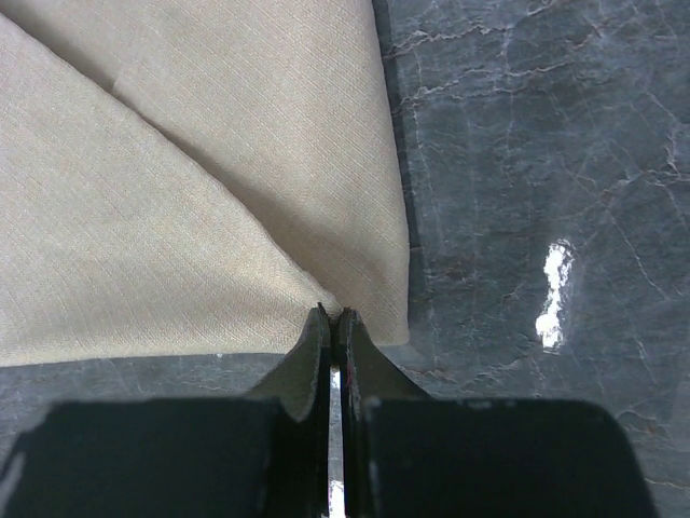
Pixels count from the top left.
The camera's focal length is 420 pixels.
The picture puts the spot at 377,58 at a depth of 5.9in.
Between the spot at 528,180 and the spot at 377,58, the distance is 2.7in.
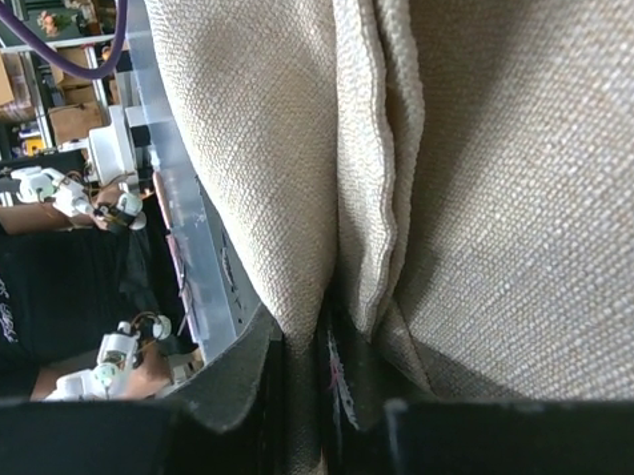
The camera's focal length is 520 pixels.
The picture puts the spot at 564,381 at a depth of 2.6in.
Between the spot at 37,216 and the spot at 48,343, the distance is 10.4in.
